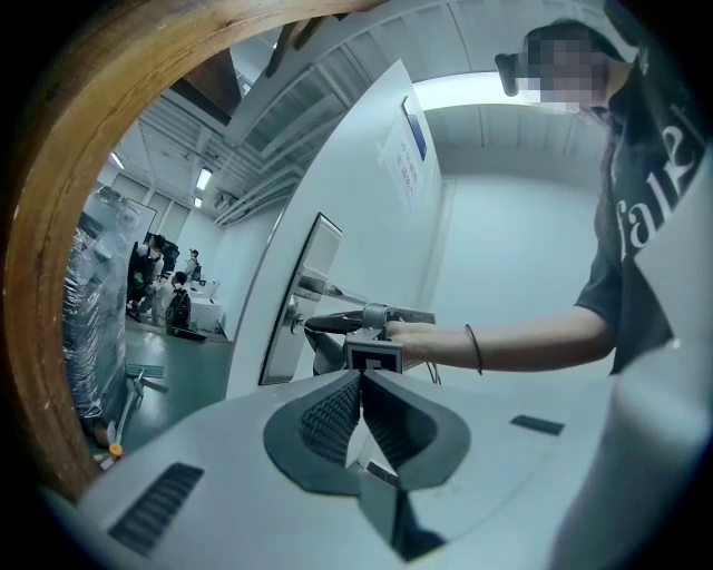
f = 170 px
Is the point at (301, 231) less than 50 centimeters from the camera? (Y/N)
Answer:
Y
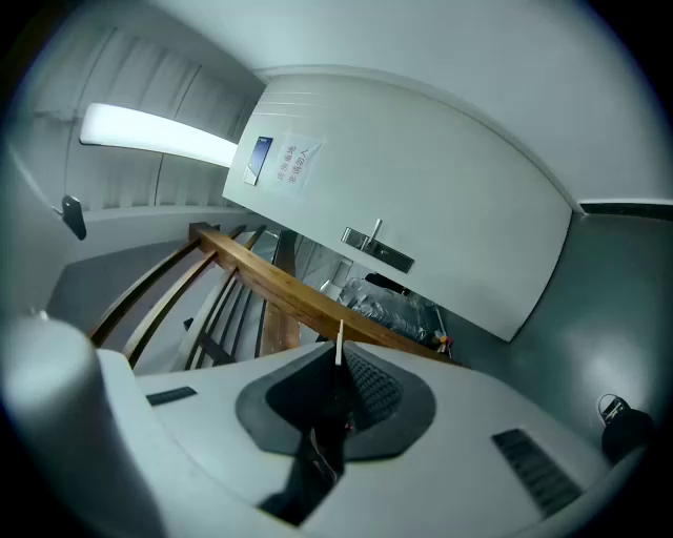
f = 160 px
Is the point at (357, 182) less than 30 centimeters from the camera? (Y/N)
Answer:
N
